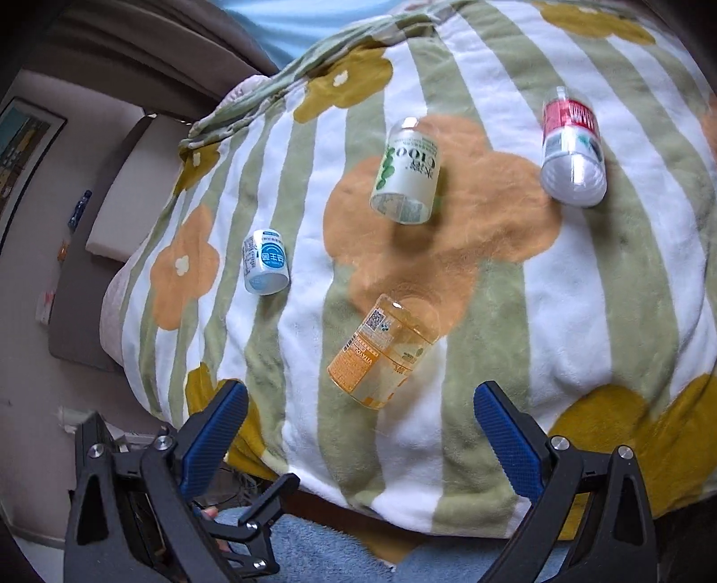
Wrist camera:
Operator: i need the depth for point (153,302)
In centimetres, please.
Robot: Roughly 51.8 cm.
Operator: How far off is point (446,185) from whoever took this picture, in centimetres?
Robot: Close to 26.1 cm.
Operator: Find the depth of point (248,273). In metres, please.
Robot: Somewhere near 0.333 m.
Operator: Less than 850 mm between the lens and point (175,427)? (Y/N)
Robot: Y
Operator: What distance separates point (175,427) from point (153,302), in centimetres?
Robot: About 29.3 cm, straight-line.
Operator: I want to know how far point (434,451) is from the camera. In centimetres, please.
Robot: Approximately 20.5 cm.
